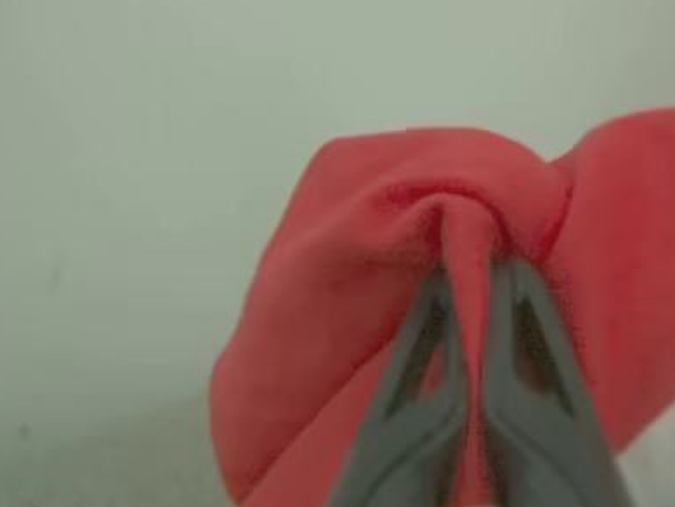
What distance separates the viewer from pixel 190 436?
0.356 metres

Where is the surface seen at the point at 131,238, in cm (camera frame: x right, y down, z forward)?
(-11.7, -0.8, 50.3)

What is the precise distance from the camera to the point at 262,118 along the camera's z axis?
0.515 m

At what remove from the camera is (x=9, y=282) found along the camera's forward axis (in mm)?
479

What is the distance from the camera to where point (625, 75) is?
0.652m

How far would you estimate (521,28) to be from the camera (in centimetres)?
58.4

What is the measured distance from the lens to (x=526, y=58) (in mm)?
596

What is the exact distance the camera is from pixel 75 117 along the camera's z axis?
0.462 m

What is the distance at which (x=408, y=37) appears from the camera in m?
0.542

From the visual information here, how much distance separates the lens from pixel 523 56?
1.947 feet

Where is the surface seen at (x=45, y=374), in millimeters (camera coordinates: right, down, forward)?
(-166, 70, 510)
